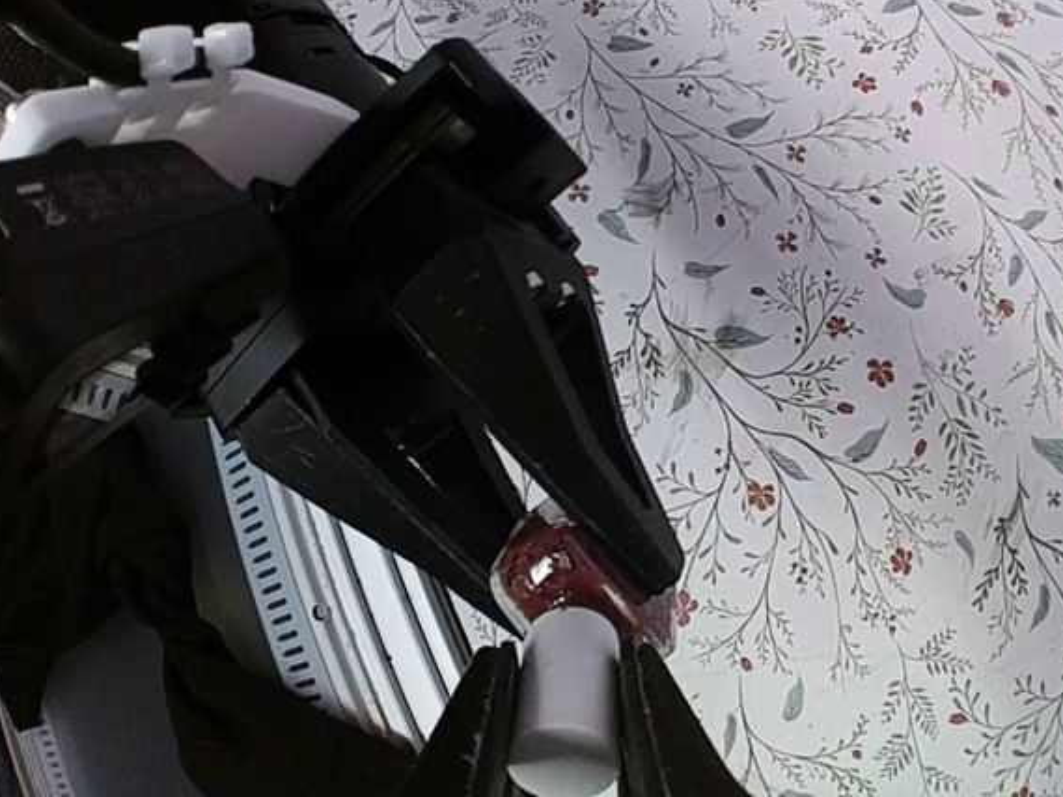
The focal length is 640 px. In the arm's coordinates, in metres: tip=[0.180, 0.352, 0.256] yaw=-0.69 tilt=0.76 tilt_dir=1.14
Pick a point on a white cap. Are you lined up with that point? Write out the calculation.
White cap: pixel (564, 755)
Spot straight below the gripper: (673, 570)
Gap right in the picture ≈ 0.007 m (measured parallel to the ground, though from here the point appears left of the landing spot)
Gap up in the picture ≈ -0.005 m
Picture right, in the arm's axes = (cos(yaw), sin(yaw)) = (cos(-0.69), sin(-0.69)) = (0.771, -0.637)
Picture up, in the arm's axes = (-sin(yaw), cos(yaw)) = (0.637, 0.771)
Move = gap right · picture right + gap up · picture up = 0.007 · (0.771, -0.637) + (-0.005) · (0.637, 0.771) = (0.002, -0.008) m
New position = tip + move = (0.180, 0.352) + (0.002, -0.008) = (0.182, 0.344) m
Length of the move = √(0.002² + (-0.008)²) = 0.008 m
Lined up (within 0.02 m)? 0.008 < 0.02, so yes
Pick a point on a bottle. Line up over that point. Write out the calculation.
Bottle: pixel (573, 605)
Spot straight below the gripper: (673, 570)
Gap right in the picture ≈ 0.000 m
Gap up in the picture ≈ 0.010 m (measured parallel to the ground, though from here the point appears below the landing spot)
Picture right, in the arm's axes = (cos(yaw), sin(yaw)) = (cos(-0.69), sin(-0.69)) = (0.771, -0.637)
Picture up, in the arm's axes = (-sin(yaw), cos(yaw)) = (0.637, 0.771)
Move = gap right · picture right + gap up · picture up = 0.000 · (0.771, -0.637) + 0.010 · (0.637, 0.771) = (0.006, 0.008) m
New position = tip + move = (0.180, 0.352) + (0.006, 0.008) = (0.186, 0.360) m
Length of the move = √(0.006² + 0.008²) = 0.010 m
Lined up before the move (within 0.02 m)? 0.010 < 0.02, so yes
